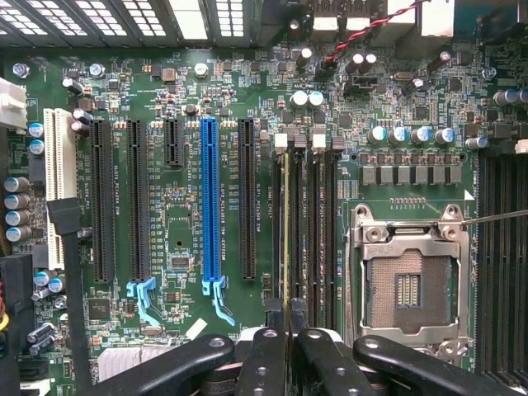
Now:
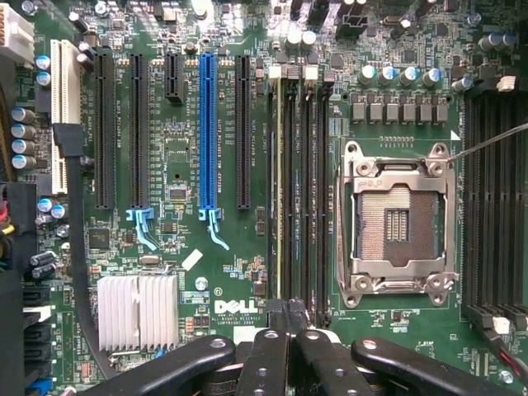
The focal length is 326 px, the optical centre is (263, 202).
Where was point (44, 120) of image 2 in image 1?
[38, 188]
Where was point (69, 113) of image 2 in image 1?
[65, 183]
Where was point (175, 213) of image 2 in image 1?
[177, 281]
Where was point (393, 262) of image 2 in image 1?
[404, 329]
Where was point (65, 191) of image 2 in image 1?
[62, 267]
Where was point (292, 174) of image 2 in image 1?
[299, 239]
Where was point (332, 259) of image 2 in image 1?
[341, 326]
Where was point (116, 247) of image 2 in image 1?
[117, 317]
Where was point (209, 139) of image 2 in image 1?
[213, 206]
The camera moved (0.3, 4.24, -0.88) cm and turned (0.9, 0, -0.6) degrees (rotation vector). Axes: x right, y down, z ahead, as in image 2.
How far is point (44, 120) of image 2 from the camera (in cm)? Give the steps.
Same point in image 1: (38, 188)
Lens distortion: small
Corrected for the turn = (38, 188) rotated by (-0.9, 0, 0.6) degrees = (38, 191)
Shift in y = 191 - 120 = 71 px
Pixels from centre = 191 - 202 = -11 px
Depth = (focal length * move down - pixels from centre * move ahead) / shift = (326 * 4.24 - (-11) * (-0.88)) / 71 = (1382.24 - 9.68) / 71 = 1372.56 / 71 = 19.3 cm
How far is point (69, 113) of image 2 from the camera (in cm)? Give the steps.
Same point in image 1: (65, 183)
Lens distortion: small
Corrected for the turn = (65, 183) rotated by (-0.9, 0, 0.6) degrees = (65, 186)
Shift in y = 186 - 113 = 73 px
Pixels from centre = 186 - 202 = -16 px
Depth = (focal length * move down - pixels from centre * move ahead) / shift = (326 * 4.24 - (-16) * (-0.88)) / 73 = (1382.24 - 14.08) / 73 = 1368.16 / 73 = 18.7 cm
